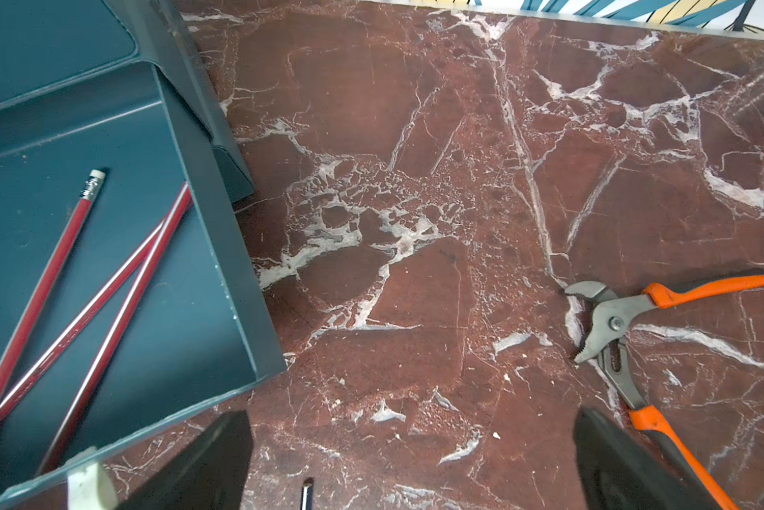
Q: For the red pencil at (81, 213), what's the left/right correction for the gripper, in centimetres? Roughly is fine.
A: It comes to 21 cm left.
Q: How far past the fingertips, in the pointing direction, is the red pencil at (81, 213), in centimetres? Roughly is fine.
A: 13 cm forward.
